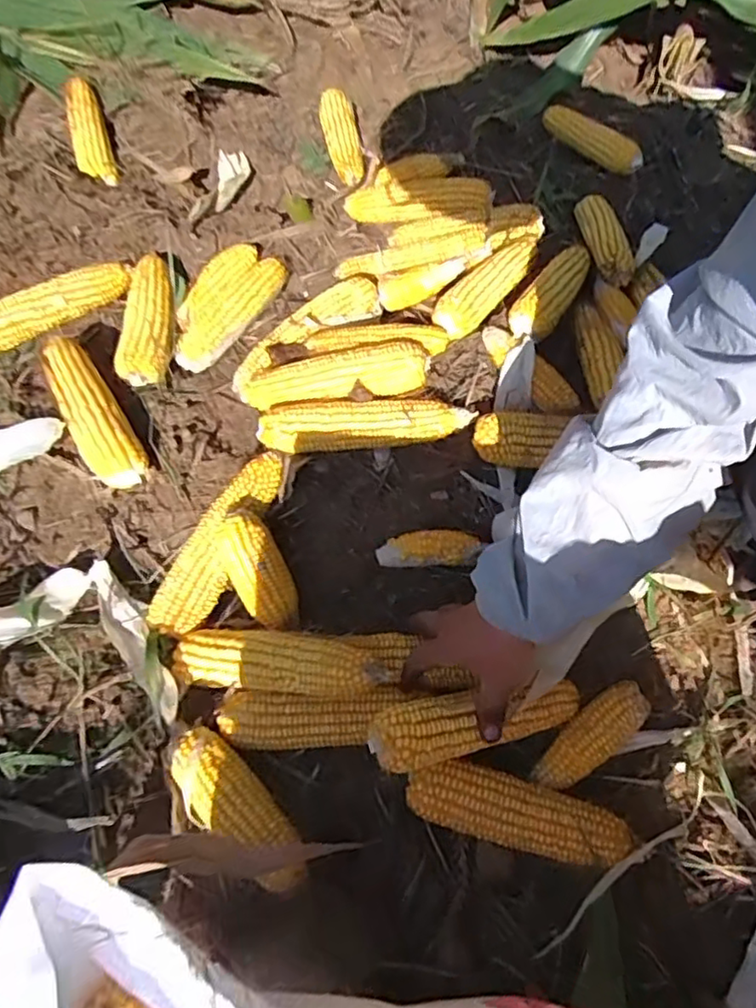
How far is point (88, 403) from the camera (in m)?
0.64
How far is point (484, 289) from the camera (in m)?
0.74
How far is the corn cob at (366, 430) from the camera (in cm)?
66.1
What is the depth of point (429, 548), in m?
0.61
